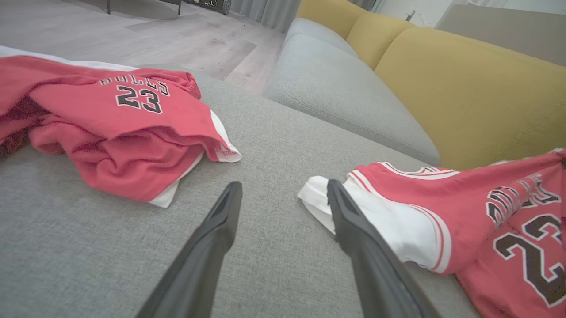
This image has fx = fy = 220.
I want to know how far the spot at (481, 152) is from the camera.
roughly 58.5 cm
is the spot at (309, 119) closer than 20 cm to the camera
Yes or no?
no
Let me check the distance from the spot at (51, 69) to the spot at (203, 186).
roughly 18.8 cm
Estimate the camera's range to the spot at (400, 180).
roughly 26.9 cm
What's the depth of the spot at (51, 69) in this frame?
roughly 19.2 cm
Depth to the spot at (492, 82), please.
roughly 61.3 cm
